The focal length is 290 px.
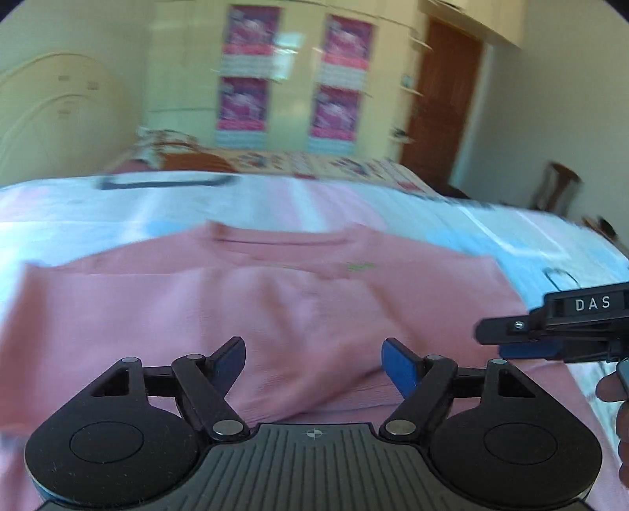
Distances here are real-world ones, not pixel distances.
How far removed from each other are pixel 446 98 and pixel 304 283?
3472 mm

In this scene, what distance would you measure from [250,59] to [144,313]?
7.643ft

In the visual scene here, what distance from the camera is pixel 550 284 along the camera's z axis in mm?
377

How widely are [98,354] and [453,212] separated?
0.595 meters

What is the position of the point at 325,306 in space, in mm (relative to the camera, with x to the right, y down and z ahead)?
(9, 30, 267)

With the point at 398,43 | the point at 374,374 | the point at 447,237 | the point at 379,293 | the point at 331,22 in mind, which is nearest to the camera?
the point at 374,374

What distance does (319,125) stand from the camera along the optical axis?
2255 millimetres

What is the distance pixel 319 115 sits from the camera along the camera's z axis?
86.75 inches

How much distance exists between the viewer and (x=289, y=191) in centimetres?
47.6

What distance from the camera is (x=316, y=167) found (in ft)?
5.392

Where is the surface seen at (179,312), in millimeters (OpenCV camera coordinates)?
(-116, 34, 231)

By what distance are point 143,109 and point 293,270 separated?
7.557ft

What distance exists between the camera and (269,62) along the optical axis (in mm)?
1847

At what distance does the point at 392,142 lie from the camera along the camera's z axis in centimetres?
270.5

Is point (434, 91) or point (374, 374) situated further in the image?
point (434, 91)

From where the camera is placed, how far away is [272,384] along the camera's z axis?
0.622 ft

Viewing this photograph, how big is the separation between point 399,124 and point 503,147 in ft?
3.961

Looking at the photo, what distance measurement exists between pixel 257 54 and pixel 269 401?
2.420 m

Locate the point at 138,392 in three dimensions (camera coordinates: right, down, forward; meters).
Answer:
(-0.050, 0.034, 0.068)

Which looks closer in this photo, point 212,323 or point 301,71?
point 212,323

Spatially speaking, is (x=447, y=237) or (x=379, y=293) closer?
(x=379, y=293)

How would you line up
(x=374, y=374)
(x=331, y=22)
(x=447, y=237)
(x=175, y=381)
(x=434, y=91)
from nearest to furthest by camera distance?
1. (x=175, y=381)
2. (x=374, y=374)
3. (x=447, y=237)
4. (x=331, y=22)
5. (x=434, y=91)

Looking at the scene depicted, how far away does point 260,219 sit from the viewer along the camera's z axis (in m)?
0.389
